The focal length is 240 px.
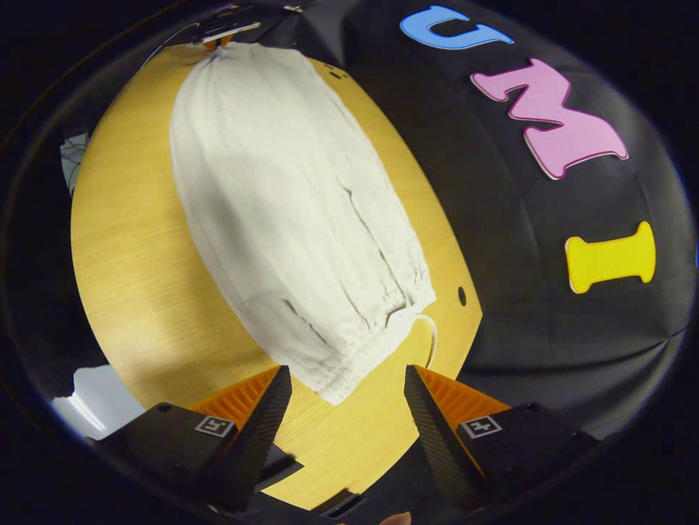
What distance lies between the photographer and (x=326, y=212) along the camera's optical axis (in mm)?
281

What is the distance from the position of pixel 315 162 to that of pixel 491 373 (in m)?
0.801

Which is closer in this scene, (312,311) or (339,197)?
(312,311)

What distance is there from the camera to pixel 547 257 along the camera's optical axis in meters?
0.465

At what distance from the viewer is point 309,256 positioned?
0.785ft

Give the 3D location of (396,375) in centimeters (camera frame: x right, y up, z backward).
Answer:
(6.6, -17.9, -28.6)

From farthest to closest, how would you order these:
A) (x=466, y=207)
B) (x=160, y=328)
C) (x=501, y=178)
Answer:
(x=466, y=207) → (x=501, y=178) → (x=160, y=328)

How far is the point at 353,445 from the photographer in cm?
19.8

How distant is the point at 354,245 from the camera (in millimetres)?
298

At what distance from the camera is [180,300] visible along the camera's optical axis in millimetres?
146

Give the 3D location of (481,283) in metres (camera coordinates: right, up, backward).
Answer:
(0.418, -0.072, -0.651)

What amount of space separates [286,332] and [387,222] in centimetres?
25.4

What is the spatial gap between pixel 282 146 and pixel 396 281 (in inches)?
10.43

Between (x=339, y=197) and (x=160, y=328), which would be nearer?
(x=160, y=328)

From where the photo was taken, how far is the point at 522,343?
0.547 meters

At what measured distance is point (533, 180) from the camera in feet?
1.373

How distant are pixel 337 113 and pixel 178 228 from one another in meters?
0.402

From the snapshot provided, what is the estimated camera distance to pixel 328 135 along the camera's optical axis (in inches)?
13.17

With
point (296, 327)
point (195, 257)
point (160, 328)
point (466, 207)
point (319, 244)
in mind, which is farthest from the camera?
point (466, 207)

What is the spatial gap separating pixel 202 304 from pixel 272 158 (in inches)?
7.79

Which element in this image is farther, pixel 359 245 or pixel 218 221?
pixel 359 245

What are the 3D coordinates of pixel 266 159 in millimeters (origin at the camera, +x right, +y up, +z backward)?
(-96, 136, -234)

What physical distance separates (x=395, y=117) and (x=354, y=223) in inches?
23.16
